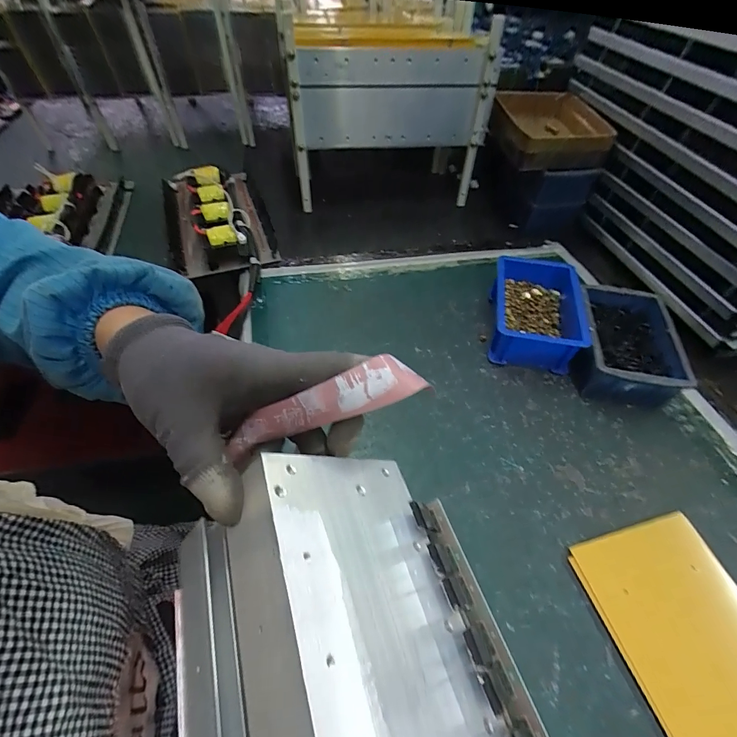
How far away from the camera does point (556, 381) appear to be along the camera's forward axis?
1.435ft

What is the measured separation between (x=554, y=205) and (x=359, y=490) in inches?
24.27

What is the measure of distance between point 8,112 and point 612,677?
1.500 metres

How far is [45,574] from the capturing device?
0.197 metres

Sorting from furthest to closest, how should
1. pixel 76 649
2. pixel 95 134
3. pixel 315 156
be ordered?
pixel 95 134, pixel 315 156, pixel 76 649

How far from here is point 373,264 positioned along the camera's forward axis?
577mm

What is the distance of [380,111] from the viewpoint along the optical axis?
0.670 meters

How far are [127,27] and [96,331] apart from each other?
0.817 meters

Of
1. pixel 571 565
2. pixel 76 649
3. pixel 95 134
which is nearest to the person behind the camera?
pixel 76 649

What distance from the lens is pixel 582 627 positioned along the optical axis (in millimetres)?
285

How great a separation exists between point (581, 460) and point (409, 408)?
0.580 ft

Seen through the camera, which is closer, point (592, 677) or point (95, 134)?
point (592, 677)

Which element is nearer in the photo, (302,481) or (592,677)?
(302,481)

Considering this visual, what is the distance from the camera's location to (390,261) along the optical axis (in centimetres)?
58.3

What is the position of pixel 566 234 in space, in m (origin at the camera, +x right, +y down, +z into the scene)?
(0.342, -0.231, 0.658)

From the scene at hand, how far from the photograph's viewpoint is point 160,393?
0.657 feet

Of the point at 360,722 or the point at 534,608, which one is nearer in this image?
the point at 360,722

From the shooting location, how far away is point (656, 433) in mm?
398

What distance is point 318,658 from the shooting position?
14.3cm

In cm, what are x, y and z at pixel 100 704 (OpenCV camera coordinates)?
(-13.9, 17.5, 19.7)

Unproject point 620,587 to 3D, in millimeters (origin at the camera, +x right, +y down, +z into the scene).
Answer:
(200, 174, 299)

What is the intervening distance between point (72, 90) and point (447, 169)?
74.7 centimetres

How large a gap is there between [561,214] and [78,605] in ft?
2.476
